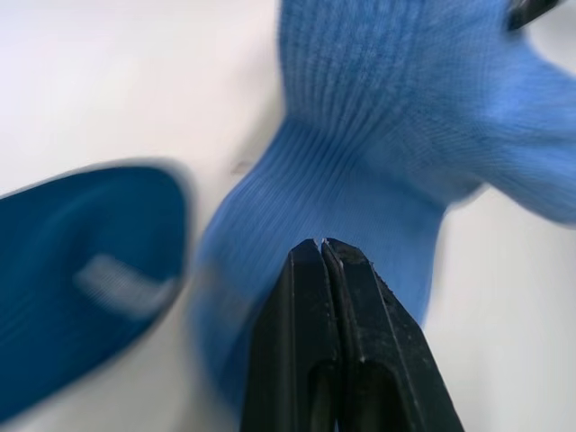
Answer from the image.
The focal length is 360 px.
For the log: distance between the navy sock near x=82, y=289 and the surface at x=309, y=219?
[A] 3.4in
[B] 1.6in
A
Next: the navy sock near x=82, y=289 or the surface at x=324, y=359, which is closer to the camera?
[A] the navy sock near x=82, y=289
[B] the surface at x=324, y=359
B
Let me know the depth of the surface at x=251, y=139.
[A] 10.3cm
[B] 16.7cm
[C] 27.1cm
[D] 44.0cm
B
